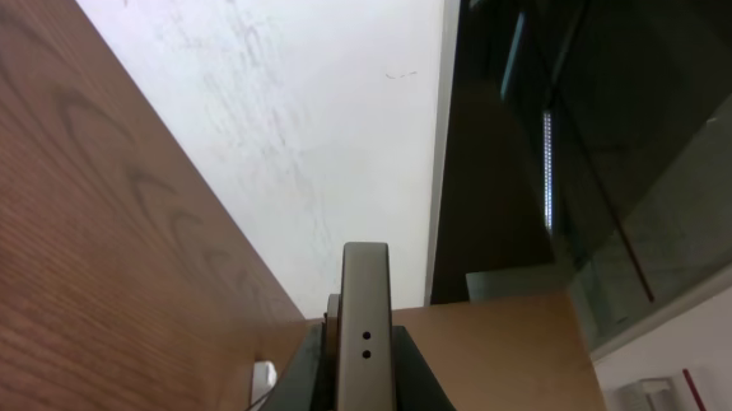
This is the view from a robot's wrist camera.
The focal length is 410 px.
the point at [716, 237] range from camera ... 1.304 metres
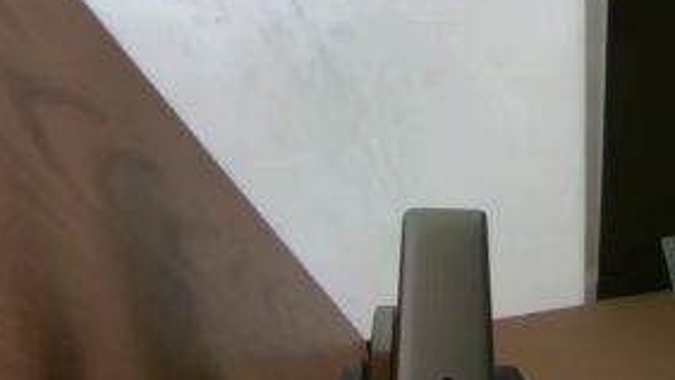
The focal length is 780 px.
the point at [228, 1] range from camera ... 0.577 metres
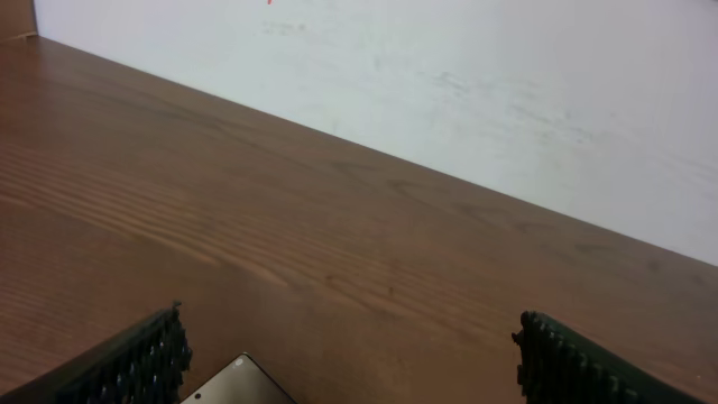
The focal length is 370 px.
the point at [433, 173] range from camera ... 0.620 metres
